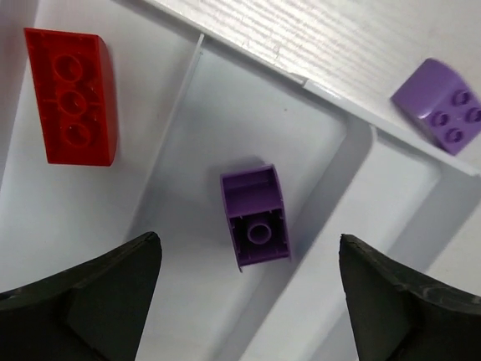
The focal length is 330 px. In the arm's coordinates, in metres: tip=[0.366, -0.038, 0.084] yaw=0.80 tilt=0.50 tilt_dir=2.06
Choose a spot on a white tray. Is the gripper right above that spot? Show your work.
White tray: at (347, 167)
Going straight down, the gripper lands at: (241, 213)
Gap right in the picture ~ 0.065 m
Gap up in the picture ~ 0.017 m
Picture right, in the arm's axes = (cos(yaw), sin(yaw)) = (cos(0.80), sin(0.80)) = (0.697, 0.717)
Picture up, in the arm's axes = (-sin(yaw), cos(yaw)) = (-0.717, 0.697)
Move = gap right * picture right + gap up * picture up = 0.065 * (0.697, 0.717) + 0.017 * (-0.717, 0.697) = (0.033, 0.058) m
Target = tip + move = (0.366, -0.038) + (0.033, 0.058) = (0.399, 0.020) m
Distance to move = sqrt(0.033**2 + 0.058**2) = 0.067 m
Lined up (within 0.02 m)? 0.067 >= 0.02, so no
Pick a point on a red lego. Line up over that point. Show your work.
Red lego: at (70, 63)
Going straight down, the gripper lands at: (241, 213)
Gap right in the picture ~ -0.079 m
Gap up in the picture ~ 0.074 m
Picture right, in the arm's axes = (cos(yaw), sin(yaw)) = (cos(0.80), sin(0.80)) = (0.697, 0.717)
Picture up, in the arm's axes = (-sin(yaw), cos(yaw)) = (-0.717, 0.697)
Move = gap right * picture right + gap up * picture up = -0.079 * (0.697, 0.717) + 0.074 * (-0.717, 0.697) = (-0.108, -0.005) m
Target = tip + move = (0.366, -0.038) + (-0.108, -0.005) = (0.258, -0.043) m
Distance to move = sqrt((-0.108)**2 + (-0.005)**2) = 0.108 m
Lined up to begin with (within 0.02 m)? 0.108 >= 0.02, so no
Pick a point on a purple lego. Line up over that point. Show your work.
Purple lego: at (435, 96)
Going straight down, the gripper lands at: (241, 213)
Gap right in the picture ~ 0.118 m
Gap up in the picture ~ 0.056 m
Picture right, in the arm's axes = (cos(yaw), sin(yaw)) = (cos(0.80), sin(0.80)) = (0.697, 0.717)
Picture up, in the arm's axes = (-sin(yaw), cos(yaw)) = (-0.717, 0.697)
Move = gap right * picture right + gap up * picture up = 0.118 * (0.697, 0.717) + 0.056 * (-0.717, 0.697) = (0.042, 0.124) m
Target = tip + move = (0.366, -0.038) + (0.042, 0.124) = (0.408, 0.086) m
Distance to move = sqrt(0.042**2 + 0.124**2) = 0.131 m
Lined up to begin with (within 0.02 m)? 0.131 >= 0.02, so no
